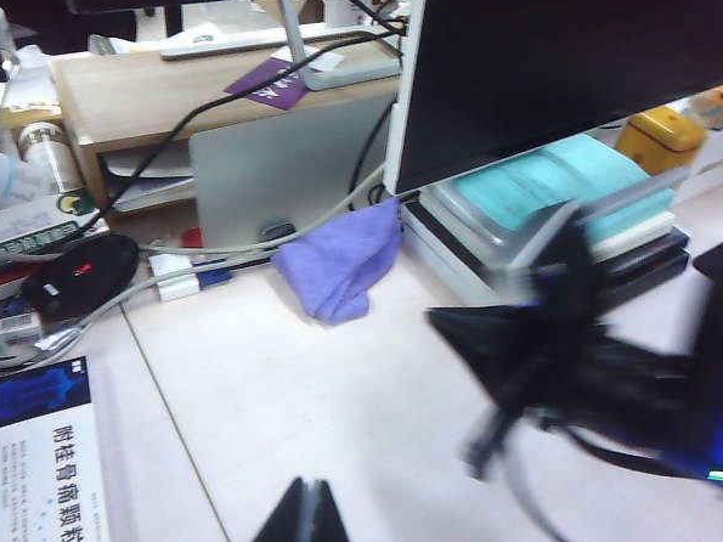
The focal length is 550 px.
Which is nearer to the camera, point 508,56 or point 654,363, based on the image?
point 654,363

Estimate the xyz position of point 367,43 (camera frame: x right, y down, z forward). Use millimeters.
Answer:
(9, -321, 778)

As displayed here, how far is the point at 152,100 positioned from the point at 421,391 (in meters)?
0.428

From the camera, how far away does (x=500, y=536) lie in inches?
17.13

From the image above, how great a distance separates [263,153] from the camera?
22.46 inches

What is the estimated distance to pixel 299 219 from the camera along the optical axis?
66.0cm

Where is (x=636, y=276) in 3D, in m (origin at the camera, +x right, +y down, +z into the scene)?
(0.312, 0.006, 0.629)

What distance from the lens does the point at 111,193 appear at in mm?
581

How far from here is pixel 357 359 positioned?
0.549m

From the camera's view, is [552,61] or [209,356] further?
[209,356]

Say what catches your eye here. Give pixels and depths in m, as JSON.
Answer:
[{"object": "white-and-blue box", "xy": [38, 486], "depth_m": 0.408}]

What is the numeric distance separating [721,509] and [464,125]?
1.280 ft

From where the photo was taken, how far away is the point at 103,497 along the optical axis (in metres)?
0.407

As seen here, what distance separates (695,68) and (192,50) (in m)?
0.598

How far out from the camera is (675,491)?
0.476 meters

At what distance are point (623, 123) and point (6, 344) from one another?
759 mm

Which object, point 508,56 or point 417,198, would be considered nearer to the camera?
point 508,56

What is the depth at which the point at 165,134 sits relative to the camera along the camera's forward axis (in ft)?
1.872
